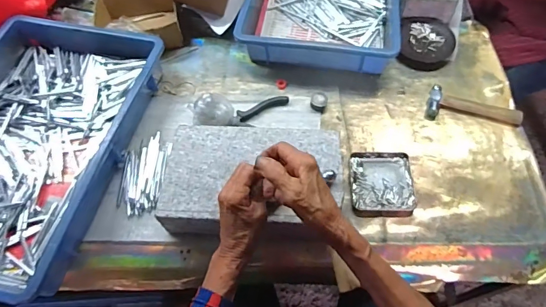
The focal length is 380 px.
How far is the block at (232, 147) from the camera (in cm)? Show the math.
Edge pixels: (162, 181), (343, 186)
Actual size ≈ 26.5 cm
Size in pixels = √((343 − 162)² + (186 − 181)²) = 181 px
Distance from the camera = focal length × actual size / size in pixels = 380 × 26.5 / 181 = 55.6 cm
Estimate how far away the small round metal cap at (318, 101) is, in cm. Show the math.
Edge pixels: (320, 92), (320, 113)
Actual size ≈ 3.7 cm
Size in pixels = 113 − 92 = 21 px
Distance from the camera = focal length × actual size / size in pixels = 380 × 3.7 / 21 = 67.0 cm
